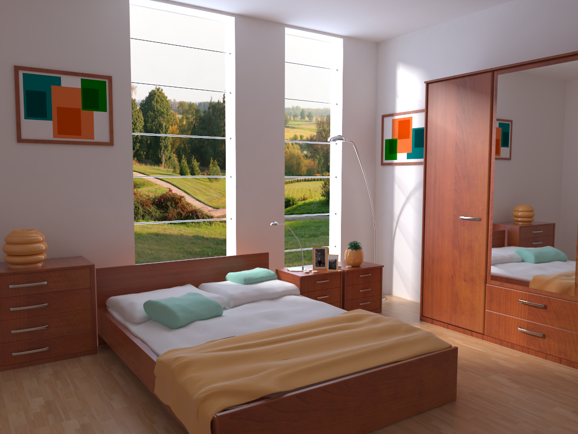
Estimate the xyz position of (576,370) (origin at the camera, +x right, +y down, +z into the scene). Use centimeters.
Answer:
(182, 97, 316)

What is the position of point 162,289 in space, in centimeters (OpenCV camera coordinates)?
(-92, 53, 367)

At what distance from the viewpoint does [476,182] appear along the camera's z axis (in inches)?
147

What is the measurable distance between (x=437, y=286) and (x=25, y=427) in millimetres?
3026

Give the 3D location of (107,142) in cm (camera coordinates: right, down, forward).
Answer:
(-136, -56, 375)

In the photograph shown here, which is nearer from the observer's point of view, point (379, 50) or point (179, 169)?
point (379, 50)

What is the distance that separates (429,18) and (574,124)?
5.86ft

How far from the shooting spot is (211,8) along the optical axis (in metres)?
4.12

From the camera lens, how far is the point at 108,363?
10.7ft

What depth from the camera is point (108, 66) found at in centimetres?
373

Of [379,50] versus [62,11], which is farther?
[379,50]

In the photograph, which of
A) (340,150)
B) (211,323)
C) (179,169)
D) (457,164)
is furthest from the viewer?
(179,169)

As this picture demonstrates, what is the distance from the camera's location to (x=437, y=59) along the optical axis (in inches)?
179

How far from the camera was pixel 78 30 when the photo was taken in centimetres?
360

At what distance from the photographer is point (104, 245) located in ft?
12.5

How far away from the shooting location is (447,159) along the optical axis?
395 centimetres

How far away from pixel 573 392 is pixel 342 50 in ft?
11.6

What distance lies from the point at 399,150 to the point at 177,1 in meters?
2.46

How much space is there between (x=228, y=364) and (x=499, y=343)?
2214 millimetres

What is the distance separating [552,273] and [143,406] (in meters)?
2.66

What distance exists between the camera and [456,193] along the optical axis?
3.89m

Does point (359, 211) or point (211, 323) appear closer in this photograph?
point (211, 323)

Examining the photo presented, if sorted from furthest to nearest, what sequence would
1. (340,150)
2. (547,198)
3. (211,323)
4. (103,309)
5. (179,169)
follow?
(179,169) → (340,150) → (103,309) → (547,198) → (211,323)
